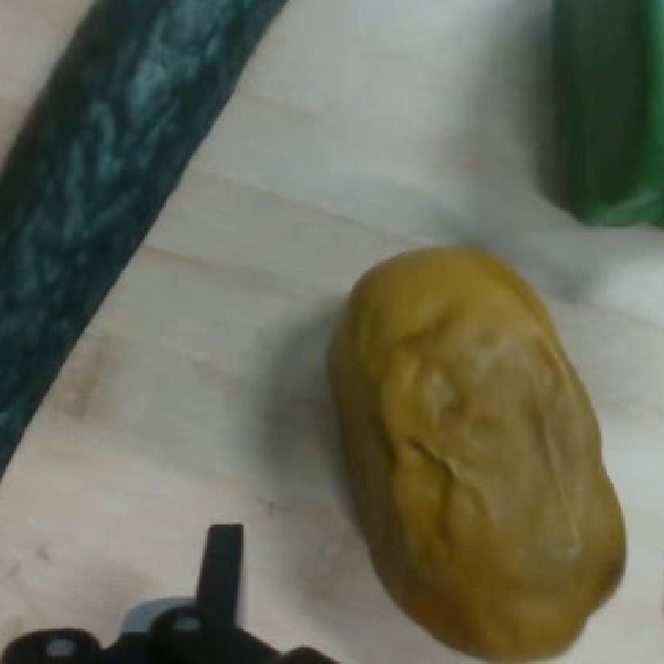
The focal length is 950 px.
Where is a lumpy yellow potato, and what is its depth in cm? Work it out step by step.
Location: (488, 508)
Edge pixels: (420, 252), (528, 660)
Apparent size = √((528 − 420)² + (660 − 252)²) = 422 px
Physical size ≈ 8.9 cm
Distance = focal length × physical size / apparent size = 950 × 8.9 / 422 = 20.0 cm
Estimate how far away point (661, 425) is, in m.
0.252
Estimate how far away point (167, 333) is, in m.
0.241
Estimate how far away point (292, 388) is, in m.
0.243
